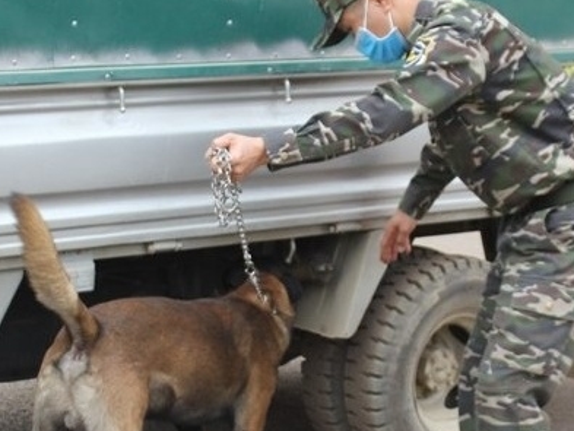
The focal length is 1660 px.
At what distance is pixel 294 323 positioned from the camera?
208 inches

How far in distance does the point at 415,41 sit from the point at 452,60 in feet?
0.51

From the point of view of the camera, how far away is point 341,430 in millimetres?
5431

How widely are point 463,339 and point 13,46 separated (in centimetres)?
205

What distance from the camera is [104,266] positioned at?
5.00 metres

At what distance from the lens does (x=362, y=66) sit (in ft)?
16.5

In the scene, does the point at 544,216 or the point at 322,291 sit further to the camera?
the point at 322,291

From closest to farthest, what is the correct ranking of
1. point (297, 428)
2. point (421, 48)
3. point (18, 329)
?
1. point (421, 48)
2. point (18, 329)
3. point (297, 428)

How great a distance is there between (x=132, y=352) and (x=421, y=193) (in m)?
0.99

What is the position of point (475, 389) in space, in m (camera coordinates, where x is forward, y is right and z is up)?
(4.42, 0.50, -0.46)

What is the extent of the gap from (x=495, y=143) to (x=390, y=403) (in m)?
1.27

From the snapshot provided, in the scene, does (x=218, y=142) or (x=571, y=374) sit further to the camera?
(x=571, y=374)

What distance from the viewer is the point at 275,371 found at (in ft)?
16.4

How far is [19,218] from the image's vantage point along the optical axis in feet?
13.4

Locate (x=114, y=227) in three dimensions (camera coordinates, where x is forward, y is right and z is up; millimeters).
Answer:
(4528, -466, -32)

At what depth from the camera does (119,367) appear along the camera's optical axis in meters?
4.40

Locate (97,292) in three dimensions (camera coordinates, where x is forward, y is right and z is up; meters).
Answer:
(5.20, -0.59, -0.24)

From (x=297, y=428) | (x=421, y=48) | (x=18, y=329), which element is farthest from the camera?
(x=297, y=428)

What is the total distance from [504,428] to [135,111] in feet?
4.31

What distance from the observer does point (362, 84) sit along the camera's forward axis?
16.6 feet

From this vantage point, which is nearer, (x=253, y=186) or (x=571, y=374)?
(x=253, y=186)

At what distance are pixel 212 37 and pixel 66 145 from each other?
0.58 m

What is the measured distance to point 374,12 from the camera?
170 inches
